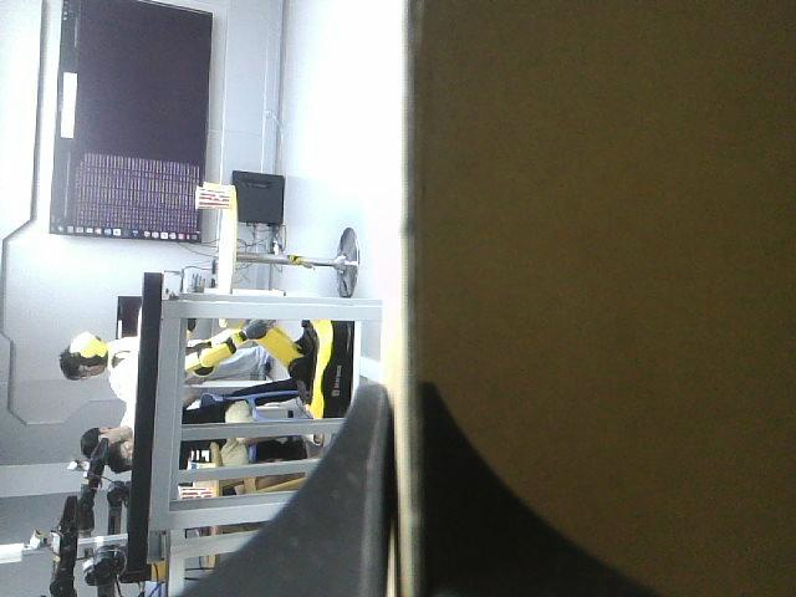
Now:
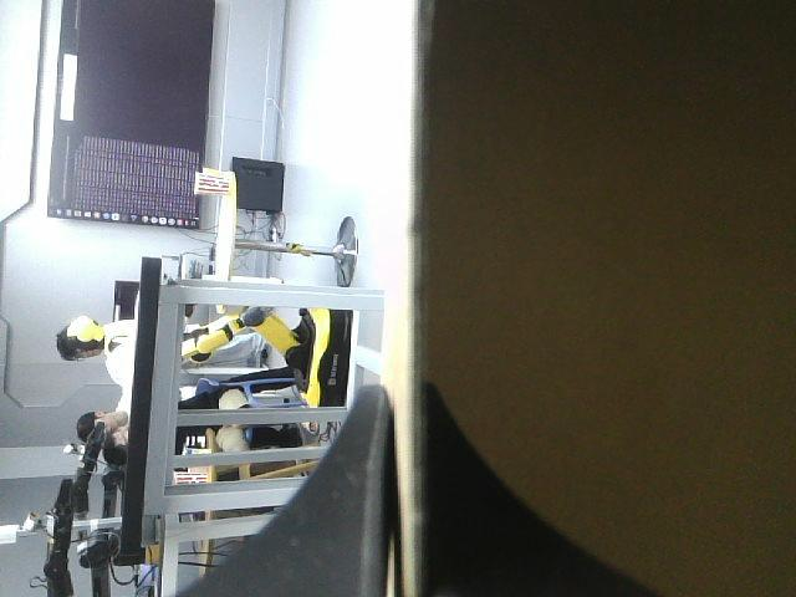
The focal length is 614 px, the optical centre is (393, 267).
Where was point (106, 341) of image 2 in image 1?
[109, 357]
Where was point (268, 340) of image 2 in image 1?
[271, 352]
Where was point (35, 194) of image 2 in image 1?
[36, 212]
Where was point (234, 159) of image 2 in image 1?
[234, 173]
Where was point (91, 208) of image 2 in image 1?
[93, 224]
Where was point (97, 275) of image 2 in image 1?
[100, 291]
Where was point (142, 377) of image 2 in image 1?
[145, 392]
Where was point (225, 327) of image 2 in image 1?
[228, 341]
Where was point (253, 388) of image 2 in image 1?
[257, 401]
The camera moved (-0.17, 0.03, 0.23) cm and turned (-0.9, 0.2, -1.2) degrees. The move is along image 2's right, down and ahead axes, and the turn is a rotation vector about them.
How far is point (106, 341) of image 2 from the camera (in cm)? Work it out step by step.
In image 1: (109, 357)
Lens distortion: small
Corrected for the turn = (109, 357) rotated by (0.9, -0.2, 1.2) degrees = (105, 341)
Shift in x = 105 - 106 = -1 px, too small to triangulate
Depth ~ 346.4 cm
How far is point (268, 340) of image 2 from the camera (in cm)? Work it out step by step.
In image 1: (271, 352)
Lens distortion: small
Corrected for the turn = (271, 352) rotated by (0.9, -0.2, 1.2) degrees = (267, 340)
Shift in x = 267 - 268 = -1 px, too small to triangulate
Depth ~ 354.8 cm
